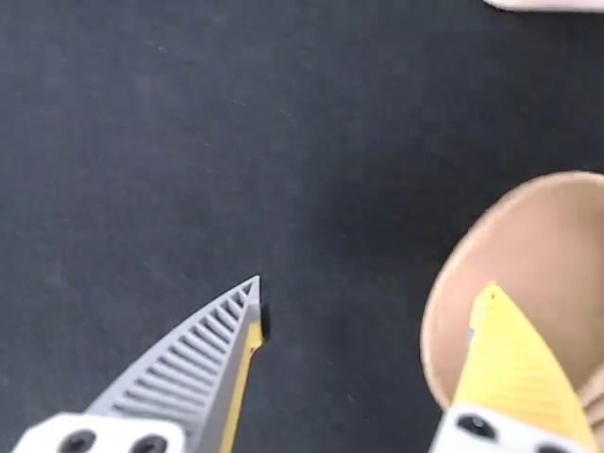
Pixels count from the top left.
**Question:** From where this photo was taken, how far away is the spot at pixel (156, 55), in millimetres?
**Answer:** 172

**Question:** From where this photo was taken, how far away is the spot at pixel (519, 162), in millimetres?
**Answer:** 163

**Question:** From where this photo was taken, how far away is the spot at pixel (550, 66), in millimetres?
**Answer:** 162

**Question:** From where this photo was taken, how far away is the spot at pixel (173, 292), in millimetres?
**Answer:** 173

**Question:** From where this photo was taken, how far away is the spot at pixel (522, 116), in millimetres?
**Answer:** 163

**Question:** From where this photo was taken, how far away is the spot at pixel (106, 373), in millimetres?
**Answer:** 175

